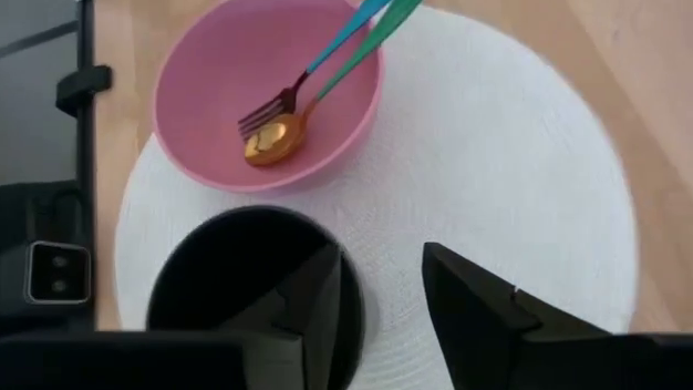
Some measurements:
Please tell me the depth of the gold spoon located at (x=280, y=125) as seen from the camera. Answer: 26.0 cm
How far is the gold spoon located at (x=280, y=125) from point (x=273, y=100)? Answer: 2.9 cm
Has point (x=608, y=177) got more than 13 cm of space between it and the camera? Answer: yes
What is the distance between the camera and point (x=110, y=342)? Answer: 3.4 cm
Is point (x=583, y=376) more remote from the camera than point (x=32, y=202)? Answer: no
